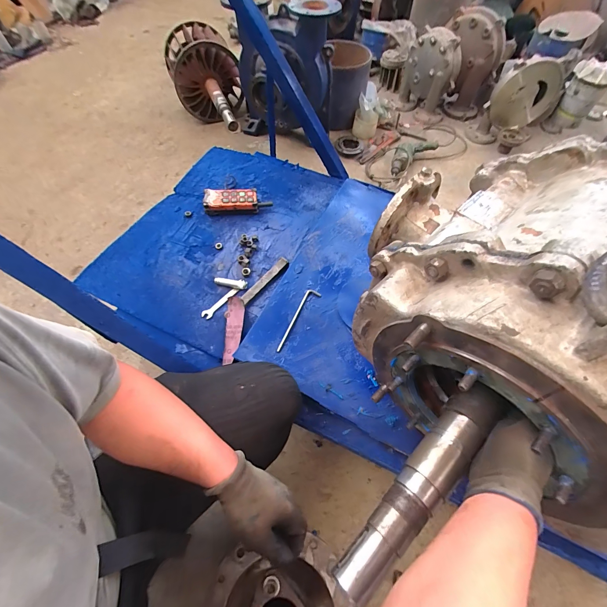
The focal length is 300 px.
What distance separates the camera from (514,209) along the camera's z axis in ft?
1.606

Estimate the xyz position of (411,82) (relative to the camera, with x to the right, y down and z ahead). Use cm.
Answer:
(58.8, -120.6, 162.5)

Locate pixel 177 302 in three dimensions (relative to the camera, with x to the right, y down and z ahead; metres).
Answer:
(-0.326, -0.003, 0.769)

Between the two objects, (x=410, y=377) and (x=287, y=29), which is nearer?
(x=410, y=377)

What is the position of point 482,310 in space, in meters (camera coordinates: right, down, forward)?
(0.194, 0.007, 0.323)

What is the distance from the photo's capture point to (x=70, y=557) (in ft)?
0.827

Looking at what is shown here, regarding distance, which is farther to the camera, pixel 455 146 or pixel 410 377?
pixel 455 146

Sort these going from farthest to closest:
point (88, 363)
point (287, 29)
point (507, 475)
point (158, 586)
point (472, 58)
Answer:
point (472, 58), point (287, 29), point (158, 586), point (88, 363), point (507, 475)

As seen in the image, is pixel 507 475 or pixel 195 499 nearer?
pixel 507 475

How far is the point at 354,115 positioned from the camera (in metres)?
1.466

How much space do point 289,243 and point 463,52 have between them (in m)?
1.480

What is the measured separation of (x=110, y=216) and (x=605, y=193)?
1.471 meters

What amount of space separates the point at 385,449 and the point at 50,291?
669mm

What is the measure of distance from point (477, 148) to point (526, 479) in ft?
5.547

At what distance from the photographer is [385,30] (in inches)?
67.84

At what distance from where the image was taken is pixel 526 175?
1.759 ft

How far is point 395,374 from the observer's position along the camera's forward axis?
19.43 inches

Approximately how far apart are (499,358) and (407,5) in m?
2.746

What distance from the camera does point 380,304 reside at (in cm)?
42.2

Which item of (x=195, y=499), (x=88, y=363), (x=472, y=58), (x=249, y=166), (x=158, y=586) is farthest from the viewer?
(x=472, y=58)

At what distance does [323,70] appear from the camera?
1.243m

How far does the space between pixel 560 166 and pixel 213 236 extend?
2.564 feet

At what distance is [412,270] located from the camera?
1.429ft
